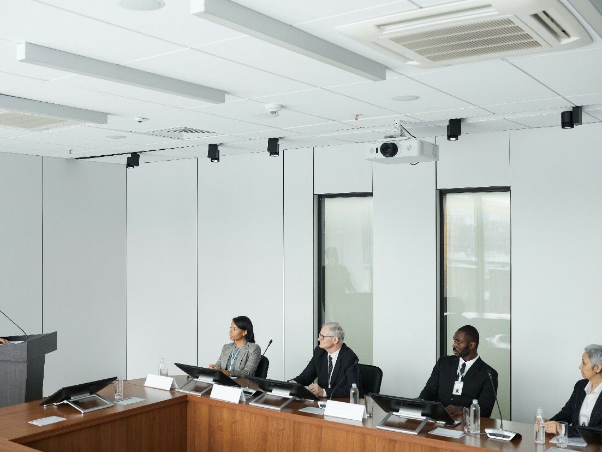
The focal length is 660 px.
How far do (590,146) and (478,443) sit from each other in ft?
10.3

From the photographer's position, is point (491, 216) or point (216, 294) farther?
point (216, 294)

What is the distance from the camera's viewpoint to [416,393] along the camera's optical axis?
21.8 ft

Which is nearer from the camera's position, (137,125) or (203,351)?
(137,125)

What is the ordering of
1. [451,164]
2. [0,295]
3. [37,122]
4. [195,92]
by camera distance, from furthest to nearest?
1. [0,295]
2. [451,164]
3. [37,122]
4. [195,92]

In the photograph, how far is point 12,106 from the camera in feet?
15.6

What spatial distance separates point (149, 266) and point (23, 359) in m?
3.60

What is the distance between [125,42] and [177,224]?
5.36m

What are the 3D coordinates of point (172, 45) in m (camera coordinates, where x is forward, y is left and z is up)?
(3.48, 0.68, 0.96)

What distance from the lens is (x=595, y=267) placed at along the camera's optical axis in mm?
5780

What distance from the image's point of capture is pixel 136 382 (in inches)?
220

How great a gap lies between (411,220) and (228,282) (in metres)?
2.56

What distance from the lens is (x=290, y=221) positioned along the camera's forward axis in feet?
25.0

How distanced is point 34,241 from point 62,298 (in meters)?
0.84

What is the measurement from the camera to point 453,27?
3.10m

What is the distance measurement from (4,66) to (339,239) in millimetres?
4324

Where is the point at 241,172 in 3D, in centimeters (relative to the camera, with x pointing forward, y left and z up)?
(803, 73, 65)

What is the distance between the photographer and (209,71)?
4019mm

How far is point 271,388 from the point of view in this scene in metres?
4.85

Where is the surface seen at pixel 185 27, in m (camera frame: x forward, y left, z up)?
(3.17, 0.56, 0.96)

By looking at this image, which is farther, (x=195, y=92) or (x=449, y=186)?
(x=449, y=186)

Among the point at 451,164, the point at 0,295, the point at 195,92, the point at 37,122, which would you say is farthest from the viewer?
the point at 0,295

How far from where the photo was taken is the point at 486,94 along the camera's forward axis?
471 cm
